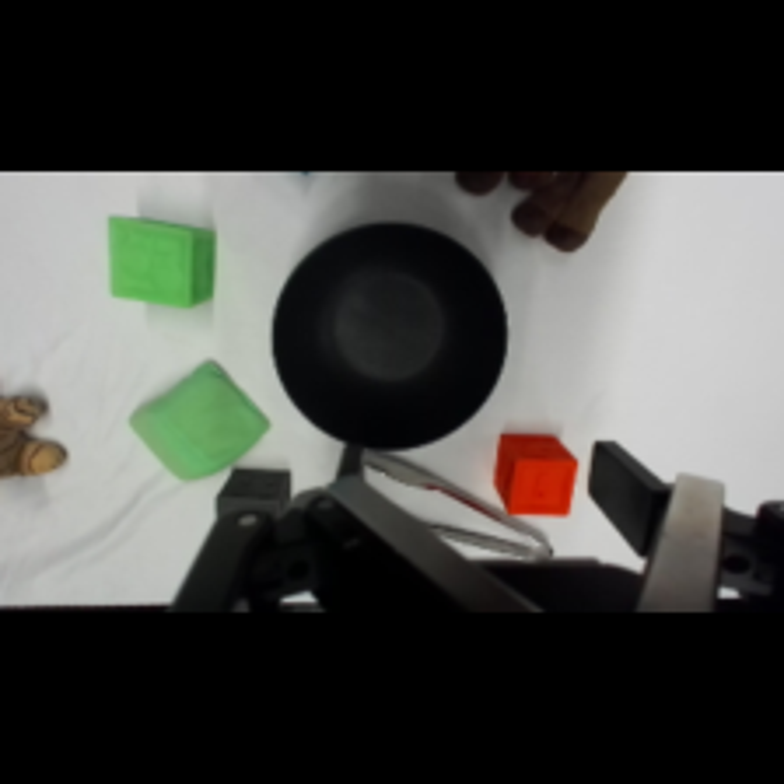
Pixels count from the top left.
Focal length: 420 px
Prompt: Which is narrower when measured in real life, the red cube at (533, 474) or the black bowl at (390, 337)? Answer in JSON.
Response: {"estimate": "red cube"}

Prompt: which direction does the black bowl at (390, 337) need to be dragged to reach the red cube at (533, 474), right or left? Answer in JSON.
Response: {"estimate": "right"}

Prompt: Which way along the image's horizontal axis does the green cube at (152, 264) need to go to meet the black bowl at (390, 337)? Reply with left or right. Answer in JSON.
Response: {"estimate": "right"}

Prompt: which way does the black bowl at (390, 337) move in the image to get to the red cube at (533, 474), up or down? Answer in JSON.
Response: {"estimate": "down"}

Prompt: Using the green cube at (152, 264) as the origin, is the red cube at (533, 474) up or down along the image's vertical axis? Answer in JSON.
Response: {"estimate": "down"}

